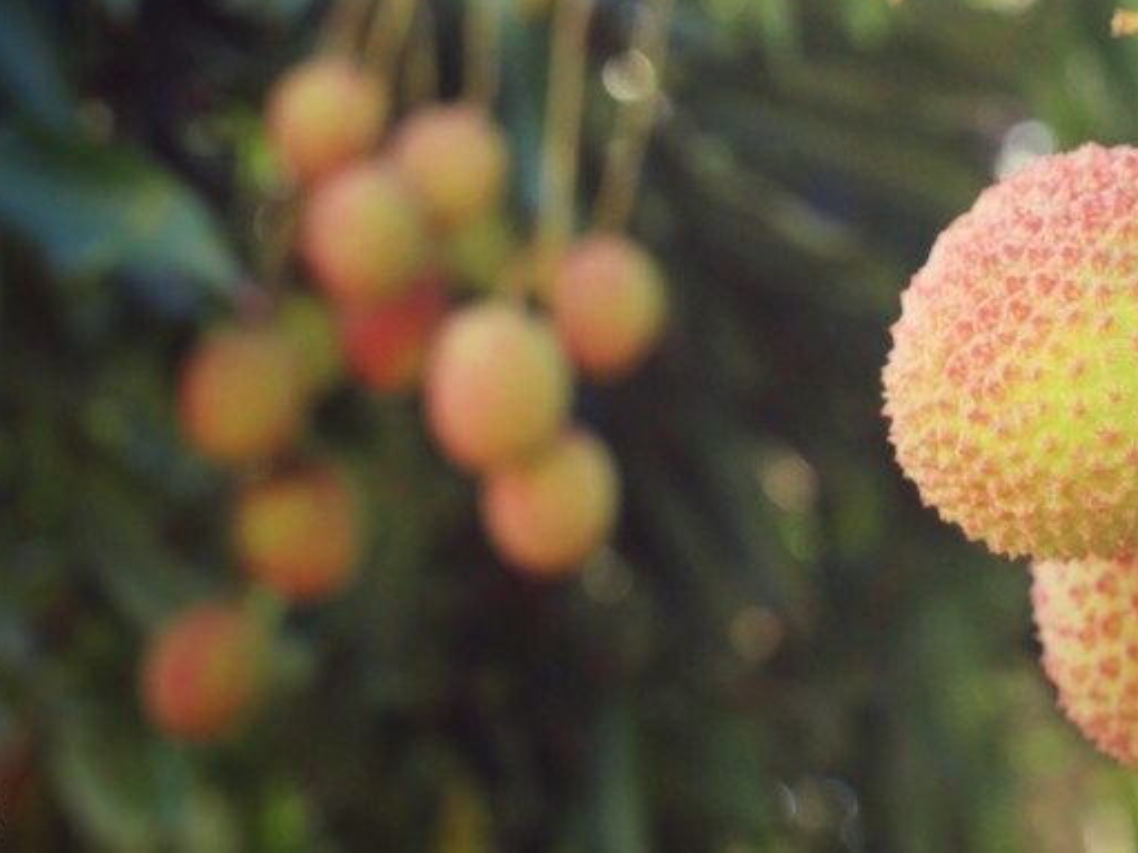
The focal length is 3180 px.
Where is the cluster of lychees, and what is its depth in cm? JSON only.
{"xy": [395, 339], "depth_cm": 80.0}
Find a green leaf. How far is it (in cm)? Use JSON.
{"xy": [81, 203], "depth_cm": 79.0}
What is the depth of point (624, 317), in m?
0.78
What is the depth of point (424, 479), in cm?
96.0
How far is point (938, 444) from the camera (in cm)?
44.9
